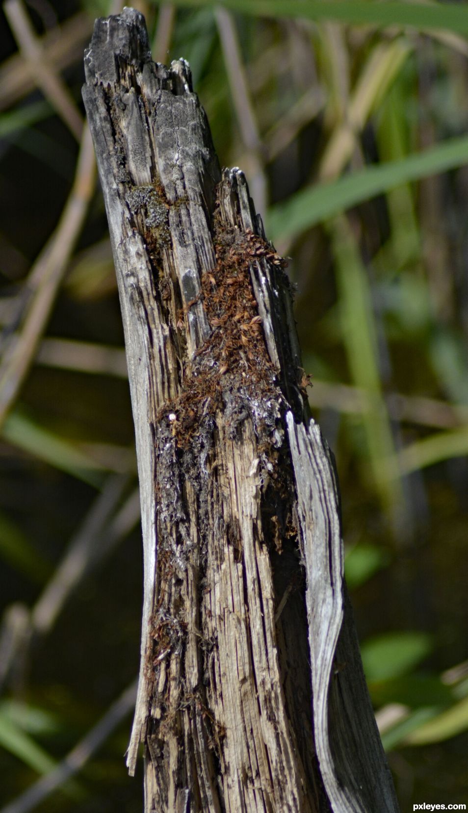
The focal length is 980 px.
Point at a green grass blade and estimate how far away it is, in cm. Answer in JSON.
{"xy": [365, 359], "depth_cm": 59.4}
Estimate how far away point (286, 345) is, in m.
0.289
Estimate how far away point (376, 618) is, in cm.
71.0
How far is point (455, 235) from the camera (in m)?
0.678
